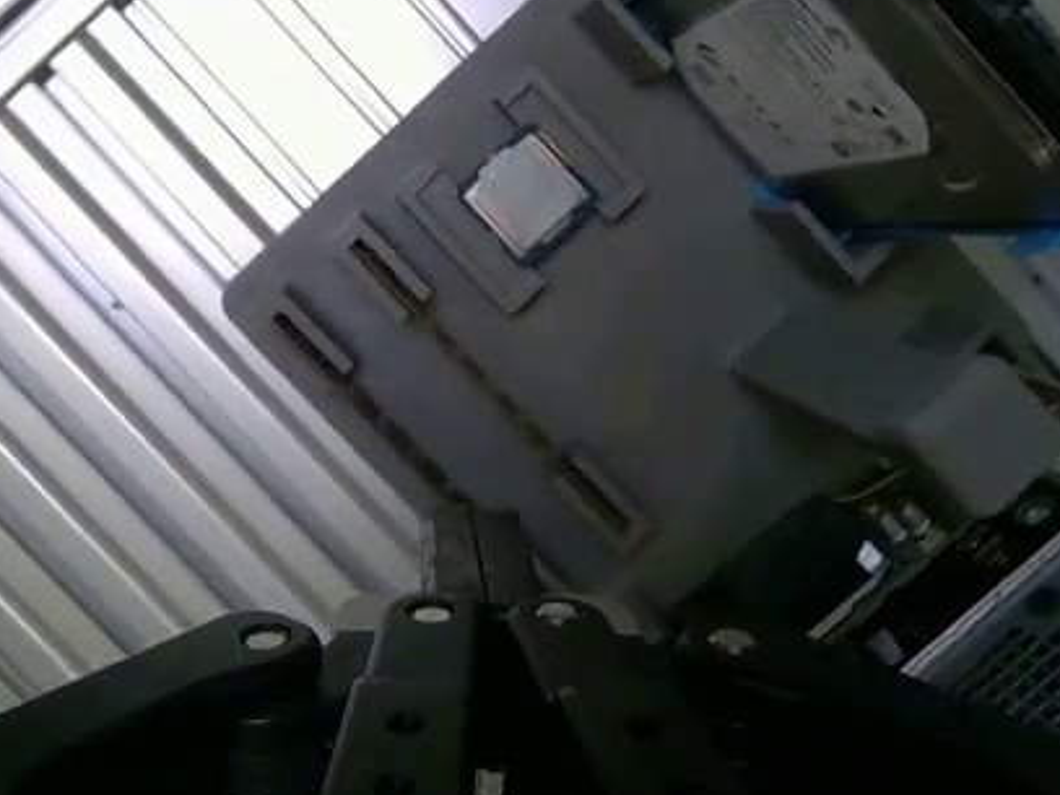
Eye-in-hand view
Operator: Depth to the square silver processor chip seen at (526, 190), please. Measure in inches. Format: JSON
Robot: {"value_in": 13.8}
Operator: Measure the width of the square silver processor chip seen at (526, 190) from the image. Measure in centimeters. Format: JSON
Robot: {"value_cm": 3.6}
